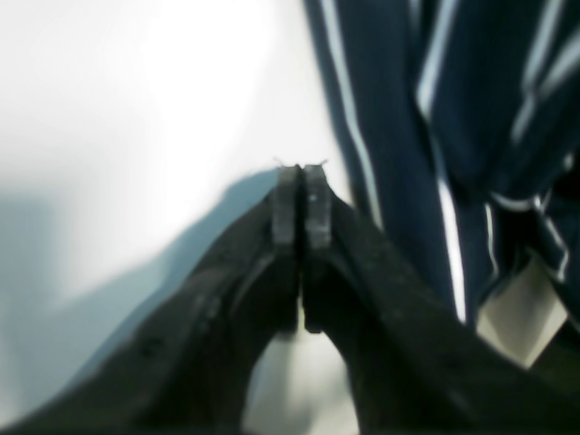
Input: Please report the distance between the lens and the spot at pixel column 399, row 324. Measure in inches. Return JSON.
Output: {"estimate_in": 2.5}
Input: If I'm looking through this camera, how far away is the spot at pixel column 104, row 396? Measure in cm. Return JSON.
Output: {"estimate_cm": 5.4}
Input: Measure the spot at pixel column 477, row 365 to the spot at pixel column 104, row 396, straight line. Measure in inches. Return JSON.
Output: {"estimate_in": 2.1}
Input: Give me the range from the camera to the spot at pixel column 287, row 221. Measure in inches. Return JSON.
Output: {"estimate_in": 3.6}
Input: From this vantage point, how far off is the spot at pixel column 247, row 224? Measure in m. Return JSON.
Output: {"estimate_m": 0.094}
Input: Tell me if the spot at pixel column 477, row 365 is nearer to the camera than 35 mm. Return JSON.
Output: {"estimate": false}
